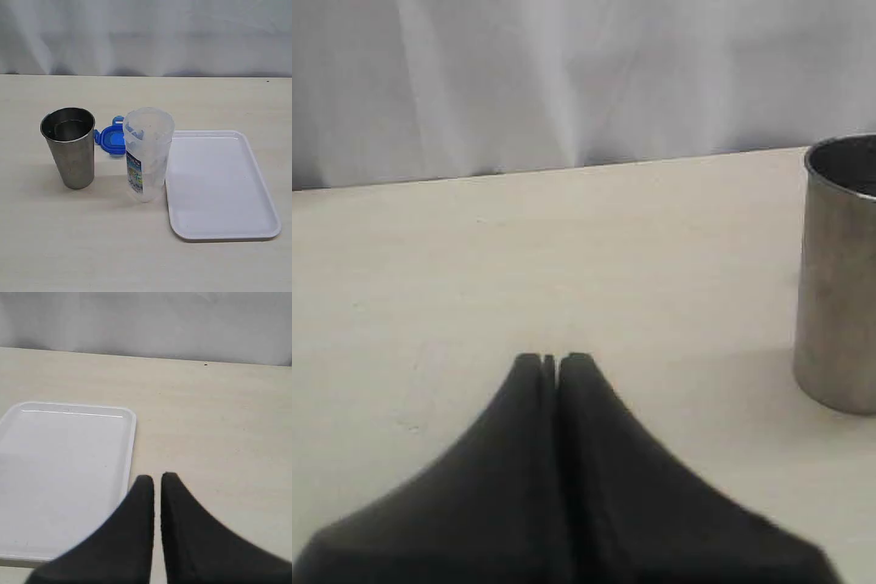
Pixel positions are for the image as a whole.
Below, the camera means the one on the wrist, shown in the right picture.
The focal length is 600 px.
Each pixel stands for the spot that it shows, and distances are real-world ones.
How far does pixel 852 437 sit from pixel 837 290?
89mm

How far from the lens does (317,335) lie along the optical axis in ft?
1.48

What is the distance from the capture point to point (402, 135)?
0.65m

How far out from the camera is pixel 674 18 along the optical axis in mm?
619

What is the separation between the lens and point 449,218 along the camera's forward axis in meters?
0.60

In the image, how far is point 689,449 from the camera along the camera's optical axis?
34.6cm

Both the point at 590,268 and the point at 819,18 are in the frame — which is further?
the point at 819,18

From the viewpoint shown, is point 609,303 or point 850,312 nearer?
point 850,312

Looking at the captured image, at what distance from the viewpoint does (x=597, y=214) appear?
0.59 metres

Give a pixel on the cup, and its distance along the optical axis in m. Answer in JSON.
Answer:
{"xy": [875, 271], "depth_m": 0.302}

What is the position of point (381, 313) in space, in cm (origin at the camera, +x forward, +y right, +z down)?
(46.9, -16.0, 1.7)

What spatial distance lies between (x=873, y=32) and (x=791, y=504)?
0.55 m

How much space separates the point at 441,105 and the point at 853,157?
0.44 metres

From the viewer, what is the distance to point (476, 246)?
1.803ft

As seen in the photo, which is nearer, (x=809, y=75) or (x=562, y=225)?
(x=562, y=225)

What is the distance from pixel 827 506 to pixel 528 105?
0.49 metres

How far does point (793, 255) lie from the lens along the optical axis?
50.7 centimetres

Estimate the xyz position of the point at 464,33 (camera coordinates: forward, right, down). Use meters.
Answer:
(0.593, -0.121, -0.261)
